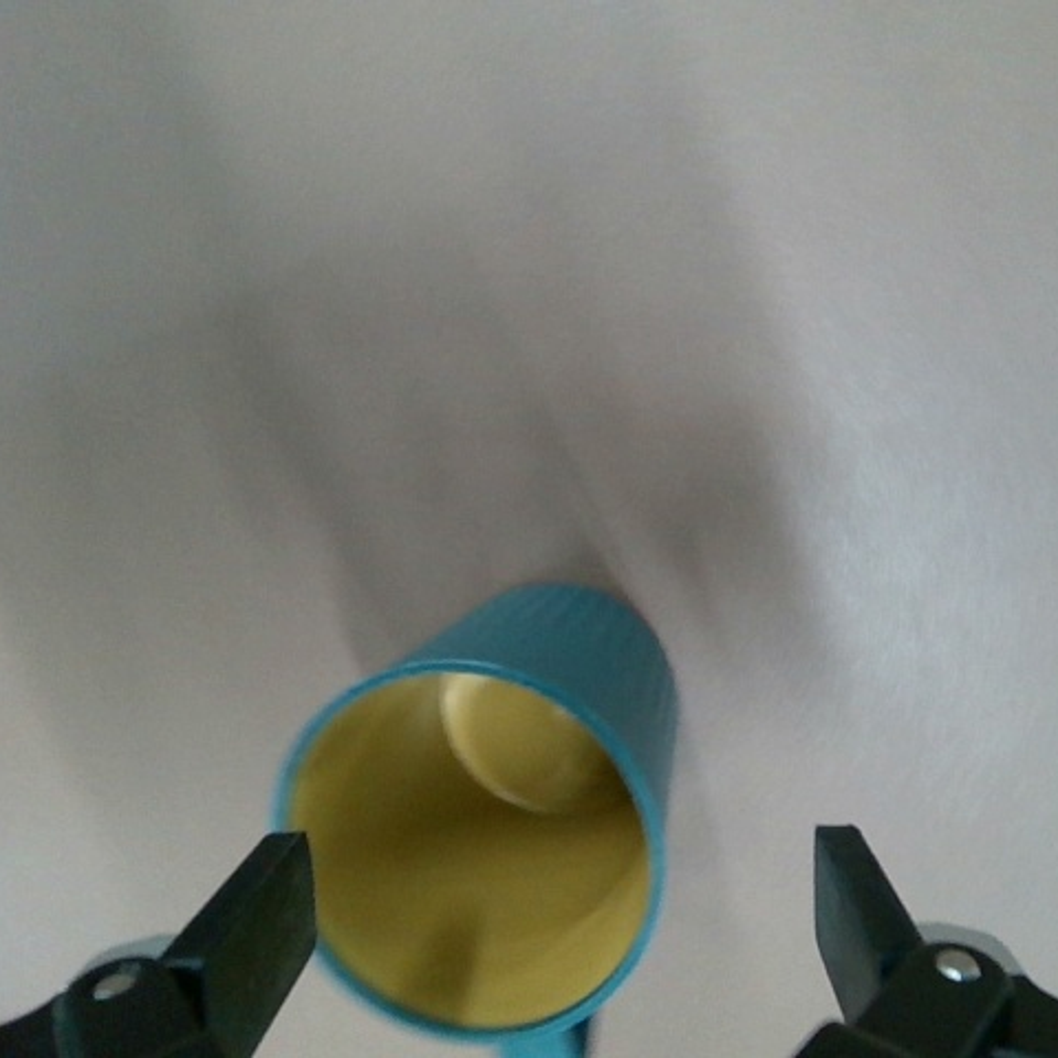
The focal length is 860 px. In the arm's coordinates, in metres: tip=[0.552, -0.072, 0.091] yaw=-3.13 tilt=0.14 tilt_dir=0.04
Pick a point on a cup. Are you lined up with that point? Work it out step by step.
Cup: at (474, 794)
Spot straight below the gripper: (623, 699)
Offset right in the image ≈ -0.041 m
Offset up in the image ≈ -0.025 m
Image right, in the arm's axes = (cos(yaw), sin(yaw)) = (cos(-3.13), sin(-3.13)) = (-1.000, -0.012)
Image up, in the arm's axes = (-sin(yaw), cos(yaw)) = (0.012, -1.000)
Move = offset right × image right + offset up × image up = -0.041 × (-1.000, -0.012) + (-0.025) × (0.012, -1.000) = (0.041, 0.025) m
New position = tip + move = (0.552, -0.072) + (0.041, 0.025) = (0.593, -0.047) m
Distance to move = √(0.041² + 0.025²) = 0.048 m
Lined up (within 0.02 m)? 0.048 ≥ 0.02, so no
